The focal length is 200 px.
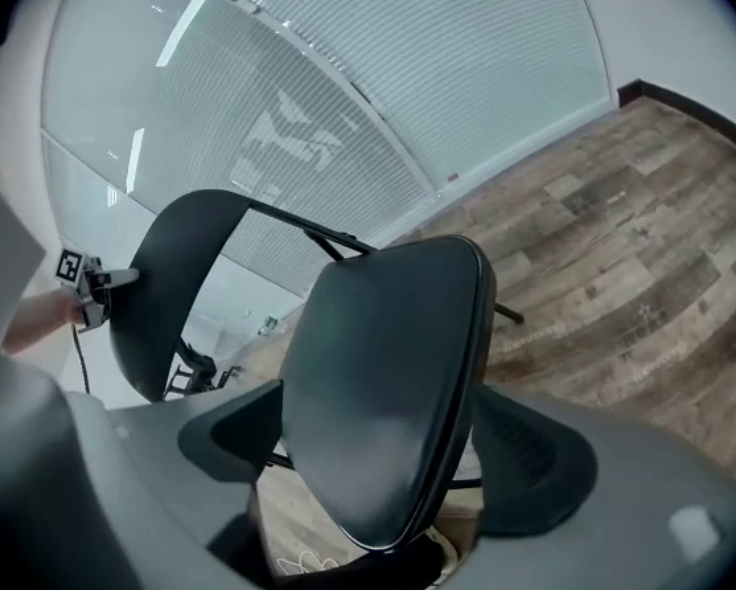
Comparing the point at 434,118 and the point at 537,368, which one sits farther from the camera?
the point at 434,118

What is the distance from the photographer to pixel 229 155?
67.6cm

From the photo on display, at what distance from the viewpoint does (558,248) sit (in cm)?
46.2

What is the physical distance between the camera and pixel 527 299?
0.482 m

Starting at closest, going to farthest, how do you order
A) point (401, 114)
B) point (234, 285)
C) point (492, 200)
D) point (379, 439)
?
point (379, 439) < point (401, 114) < point (492, 200) < point (234, 285)

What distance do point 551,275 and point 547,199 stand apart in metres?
0.344

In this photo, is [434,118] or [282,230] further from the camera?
[282,230]

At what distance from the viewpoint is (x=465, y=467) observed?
402 mm

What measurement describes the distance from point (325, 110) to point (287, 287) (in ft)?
3.665

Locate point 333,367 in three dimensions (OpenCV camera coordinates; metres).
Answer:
(-0.053, 0.110, 0.295)

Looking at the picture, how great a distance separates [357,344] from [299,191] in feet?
2.818

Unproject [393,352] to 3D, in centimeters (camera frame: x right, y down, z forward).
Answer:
(2.9, 6.8, 23.0)

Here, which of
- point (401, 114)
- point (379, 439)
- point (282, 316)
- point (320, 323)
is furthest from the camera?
point (282, 316)

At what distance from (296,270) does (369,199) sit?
2.182 ft

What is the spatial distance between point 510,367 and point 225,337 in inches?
110.44

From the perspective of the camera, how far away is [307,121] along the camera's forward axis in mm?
608

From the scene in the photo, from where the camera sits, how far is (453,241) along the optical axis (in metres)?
0.244

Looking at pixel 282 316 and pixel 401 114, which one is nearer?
pixel 401 114

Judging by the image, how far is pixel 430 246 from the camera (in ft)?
0.881

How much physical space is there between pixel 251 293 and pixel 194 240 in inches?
50.35

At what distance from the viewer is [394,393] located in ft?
0.663

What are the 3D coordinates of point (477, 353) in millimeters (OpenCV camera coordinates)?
(106, 58, 174)

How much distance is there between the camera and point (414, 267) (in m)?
0.270
